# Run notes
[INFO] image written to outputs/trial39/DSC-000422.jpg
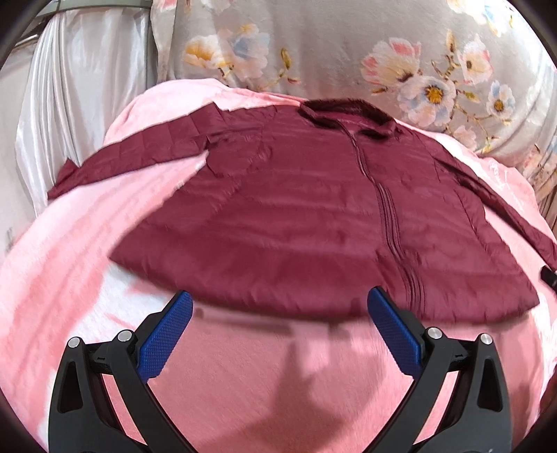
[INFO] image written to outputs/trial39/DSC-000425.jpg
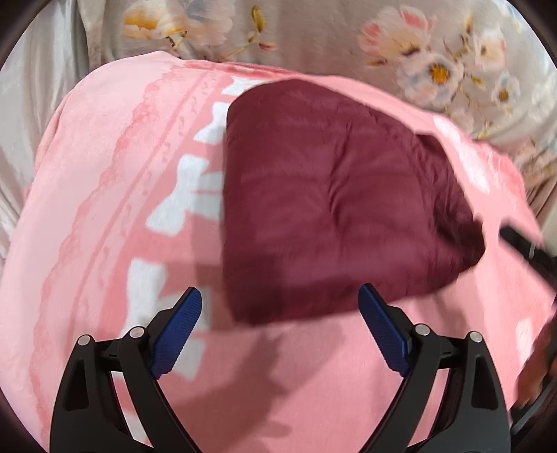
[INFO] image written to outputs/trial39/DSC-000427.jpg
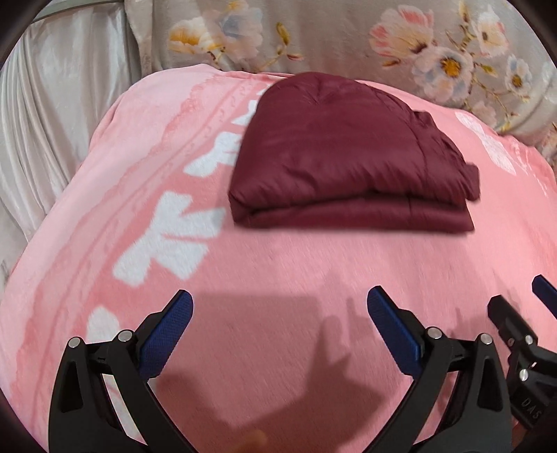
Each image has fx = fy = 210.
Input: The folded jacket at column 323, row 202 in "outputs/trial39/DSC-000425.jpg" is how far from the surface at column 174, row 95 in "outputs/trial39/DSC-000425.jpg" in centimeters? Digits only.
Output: 33.8
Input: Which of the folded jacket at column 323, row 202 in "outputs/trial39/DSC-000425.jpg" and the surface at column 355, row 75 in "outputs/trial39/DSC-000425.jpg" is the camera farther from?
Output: surface at column 355, row 75 in "outputs/trial39/DSC-000425.jpg"
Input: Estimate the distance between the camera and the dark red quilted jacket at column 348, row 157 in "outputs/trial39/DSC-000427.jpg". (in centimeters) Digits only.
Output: 14.7
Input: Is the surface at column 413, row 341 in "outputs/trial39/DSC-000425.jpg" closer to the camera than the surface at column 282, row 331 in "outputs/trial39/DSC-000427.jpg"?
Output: Yes
